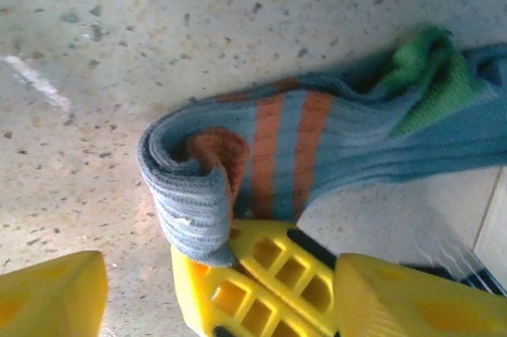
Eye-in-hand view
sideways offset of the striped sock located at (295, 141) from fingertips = Right: 2.9 cm.
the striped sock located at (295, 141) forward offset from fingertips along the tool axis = 6.5 cm.
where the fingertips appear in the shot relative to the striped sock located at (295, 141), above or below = Below.
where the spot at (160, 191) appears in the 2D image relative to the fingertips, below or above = Above.
